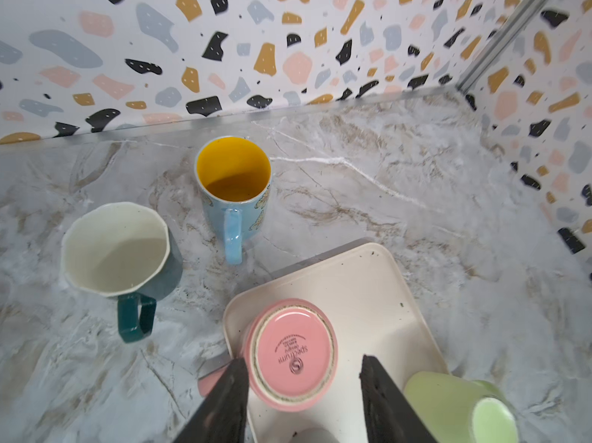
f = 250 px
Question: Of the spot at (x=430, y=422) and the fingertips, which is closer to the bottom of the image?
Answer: the spot at (x=430, y=422)

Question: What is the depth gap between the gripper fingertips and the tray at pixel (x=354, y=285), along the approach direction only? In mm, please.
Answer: approx. 245 millimetres

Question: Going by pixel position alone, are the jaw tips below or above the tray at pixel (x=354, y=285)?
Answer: below

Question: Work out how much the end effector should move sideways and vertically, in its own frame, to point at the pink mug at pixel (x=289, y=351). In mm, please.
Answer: left by 13 millimetres, then down by 104 millimetres

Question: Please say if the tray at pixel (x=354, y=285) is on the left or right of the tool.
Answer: right

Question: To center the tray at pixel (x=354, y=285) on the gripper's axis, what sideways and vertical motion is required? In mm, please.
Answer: right by 77 millimetres, then down by 157 millimetres

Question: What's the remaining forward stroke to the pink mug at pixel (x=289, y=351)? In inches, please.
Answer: approx. 3.7 inches

